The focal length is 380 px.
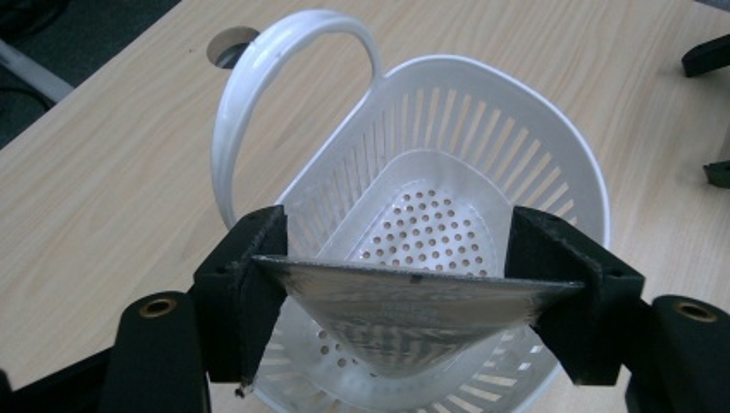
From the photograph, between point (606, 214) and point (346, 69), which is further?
point (346, 69)

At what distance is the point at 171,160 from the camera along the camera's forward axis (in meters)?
0.27

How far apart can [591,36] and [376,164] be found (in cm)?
24.2

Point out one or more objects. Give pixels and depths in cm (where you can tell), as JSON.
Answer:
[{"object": "basket", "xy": [553, 121], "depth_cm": 15.9}, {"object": "thin dark grey sheet", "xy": [405, 305]}]

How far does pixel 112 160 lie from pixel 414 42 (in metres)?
0.26

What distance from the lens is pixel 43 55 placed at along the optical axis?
1.23 metres

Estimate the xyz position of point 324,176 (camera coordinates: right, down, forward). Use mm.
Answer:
(-18, -14, 167)

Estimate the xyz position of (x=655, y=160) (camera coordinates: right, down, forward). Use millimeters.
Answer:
(205, -33, 262)

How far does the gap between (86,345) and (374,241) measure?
0.18m

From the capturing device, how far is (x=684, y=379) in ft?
0.17

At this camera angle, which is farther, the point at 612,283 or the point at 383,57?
the point at 383,57

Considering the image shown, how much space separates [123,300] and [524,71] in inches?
13.12

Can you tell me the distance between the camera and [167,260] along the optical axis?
242 millimetres

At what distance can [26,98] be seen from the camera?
1.16 m

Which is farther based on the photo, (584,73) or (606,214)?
(584,73)

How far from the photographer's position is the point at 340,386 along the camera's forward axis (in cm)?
18.8

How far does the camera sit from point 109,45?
4.039ft

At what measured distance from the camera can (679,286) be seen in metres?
0.23
